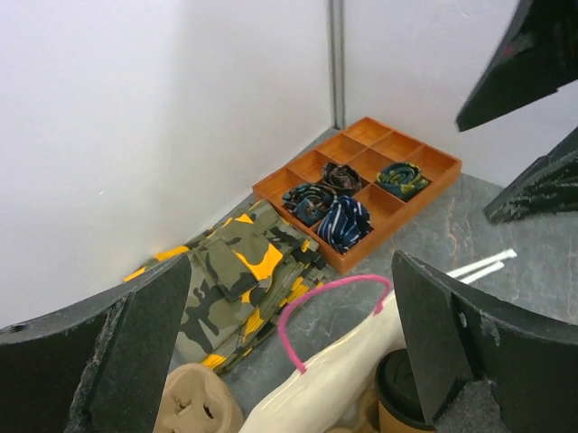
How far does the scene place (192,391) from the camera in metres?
0.44

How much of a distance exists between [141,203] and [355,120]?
0.57 meters

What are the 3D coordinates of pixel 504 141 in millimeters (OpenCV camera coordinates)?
(419, -153, 700)

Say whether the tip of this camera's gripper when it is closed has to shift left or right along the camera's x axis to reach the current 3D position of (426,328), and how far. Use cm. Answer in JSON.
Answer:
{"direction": "right", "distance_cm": 4.4}

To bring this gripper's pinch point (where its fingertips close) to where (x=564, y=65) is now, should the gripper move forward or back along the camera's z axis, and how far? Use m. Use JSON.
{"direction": "forward", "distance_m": 0.064}

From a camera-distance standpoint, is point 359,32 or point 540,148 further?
point 359,32

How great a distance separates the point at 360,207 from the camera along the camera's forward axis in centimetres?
62.0

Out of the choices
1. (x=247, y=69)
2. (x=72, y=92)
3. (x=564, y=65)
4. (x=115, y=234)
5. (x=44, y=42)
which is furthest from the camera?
(x=247, y=69)

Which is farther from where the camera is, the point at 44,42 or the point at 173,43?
the point at 173,43

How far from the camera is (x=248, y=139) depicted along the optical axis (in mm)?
735

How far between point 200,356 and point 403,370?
287mm

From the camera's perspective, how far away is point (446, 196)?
716 millimetres

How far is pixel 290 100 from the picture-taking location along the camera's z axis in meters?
0.78

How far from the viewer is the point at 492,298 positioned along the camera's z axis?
97 mm

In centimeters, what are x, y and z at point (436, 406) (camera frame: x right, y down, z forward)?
(4.3, 5.6, 10.5)

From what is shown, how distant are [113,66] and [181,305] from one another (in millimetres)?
462

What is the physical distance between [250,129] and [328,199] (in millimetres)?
229

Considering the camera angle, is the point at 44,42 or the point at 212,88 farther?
the point at 212,88

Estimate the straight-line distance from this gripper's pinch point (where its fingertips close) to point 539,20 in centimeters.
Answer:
19.7

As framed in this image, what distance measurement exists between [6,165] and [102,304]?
465mm

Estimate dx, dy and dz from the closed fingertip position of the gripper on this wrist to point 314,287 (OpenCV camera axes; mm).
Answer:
(36, 97, 440)

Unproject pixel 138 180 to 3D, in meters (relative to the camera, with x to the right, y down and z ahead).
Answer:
(-0.255, -0.061, 0.577)

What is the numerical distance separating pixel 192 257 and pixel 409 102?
567mm

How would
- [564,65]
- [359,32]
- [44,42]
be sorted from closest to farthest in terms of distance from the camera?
1. [564,65]
2. [44,42]
3. [359,32]

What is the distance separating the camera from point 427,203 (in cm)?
70.4

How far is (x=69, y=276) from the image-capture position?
0.55m

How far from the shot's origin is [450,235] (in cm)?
64.7
